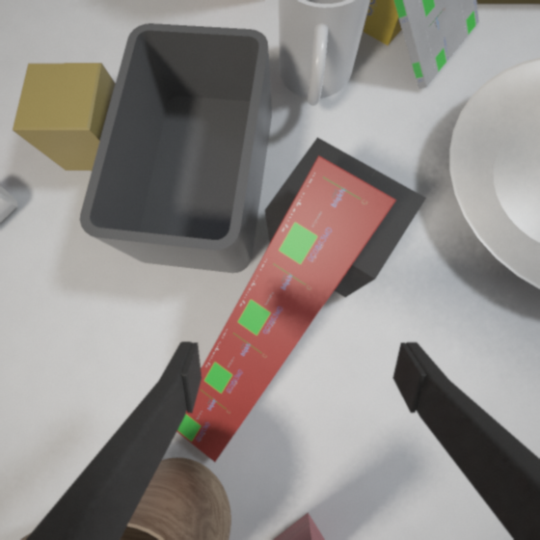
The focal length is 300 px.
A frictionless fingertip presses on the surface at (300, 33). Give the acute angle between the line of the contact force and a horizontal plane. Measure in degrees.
0 degrees

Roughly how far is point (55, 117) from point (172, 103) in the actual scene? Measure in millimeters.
101 mm

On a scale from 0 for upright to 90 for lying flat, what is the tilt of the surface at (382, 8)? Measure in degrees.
0 degrees

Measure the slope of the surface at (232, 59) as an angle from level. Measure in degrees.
90 degrees

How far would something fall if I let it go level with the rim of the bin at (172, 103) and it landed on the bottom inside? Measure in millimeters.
64 mm

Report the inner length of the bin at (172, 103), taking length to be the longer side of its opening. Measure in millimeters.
157 mm

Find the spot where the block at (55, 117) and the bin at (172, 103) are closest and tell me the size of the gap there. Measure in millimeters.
19 mm

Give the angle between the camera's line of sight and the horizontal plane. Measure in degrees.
78 degrees

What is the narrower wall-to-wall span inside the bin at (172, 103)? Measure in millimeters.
93 mm

